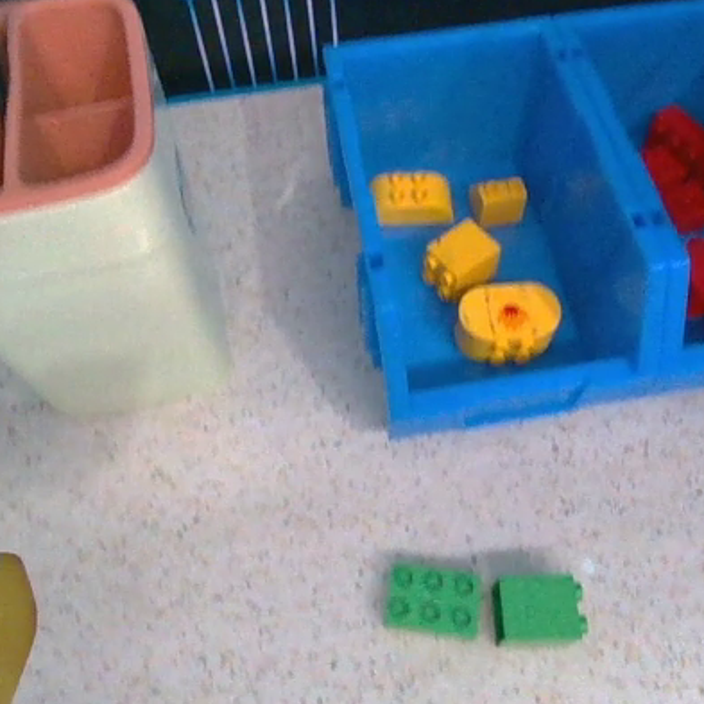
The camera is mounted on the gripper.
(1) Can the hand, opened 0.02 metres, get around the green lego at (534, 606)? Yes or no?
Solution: No.
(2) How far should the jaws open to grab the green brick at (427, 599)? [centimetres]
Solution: 3.2
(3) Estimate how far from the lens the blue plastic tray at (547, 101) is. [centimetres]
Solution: 45.2
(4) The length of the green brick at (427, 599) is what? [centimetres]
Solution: 4.9
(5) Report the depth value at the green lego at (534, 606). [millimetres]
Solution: 351
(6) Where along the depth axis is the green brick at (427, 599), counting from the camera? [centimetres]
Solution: 36.7
